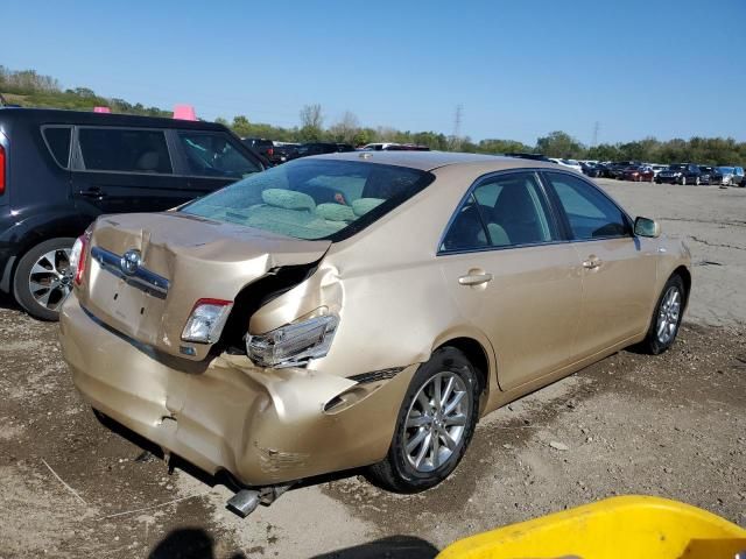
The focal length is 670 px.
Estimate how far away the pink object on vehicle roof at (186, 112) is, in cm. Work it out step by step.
Endpoints: (172, 111), (196, 113)
Real size ≈ 39.3 cm
Size in the image = √((196 − 172)² + (113 − 111)²) = 24 px
Distance from the camera = focal length × real size / size in the image = 670 × 39.3 / 24 = 1097.1 cm
